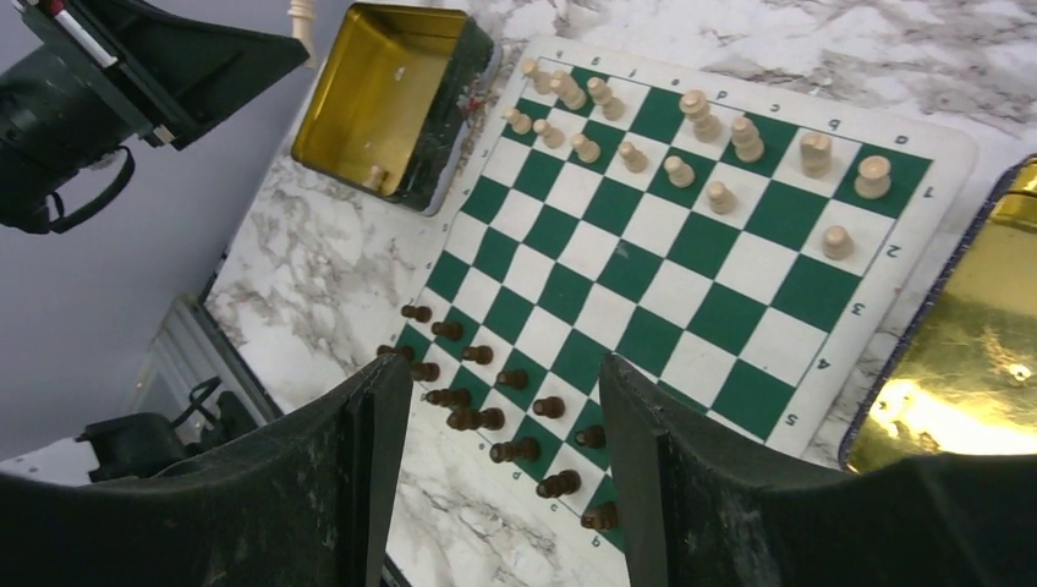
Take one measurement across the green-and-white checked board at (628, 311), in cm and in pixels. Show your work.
True size ≈ 33.6 cm
Edges: (517, 498), (763, 85)
Size in pixels = √((763 - 517)² + (498 - 85)²) = 481 px
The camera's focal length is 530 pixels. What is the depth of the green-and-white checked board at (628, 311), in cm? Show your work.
Depth = focal length × true size / size in pixels = 530 × 33.6 / 481 = 37.0 cm
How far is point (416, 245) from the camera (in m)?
0.493
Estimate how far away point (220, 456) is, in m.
0.079
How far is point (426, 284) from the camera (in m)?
0.476
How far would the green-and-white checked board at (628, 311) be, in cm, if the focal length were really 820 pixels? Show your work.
Depth = focal length × true size / size in pixels = 820 × 33.6 / 481 = 57.3 cm
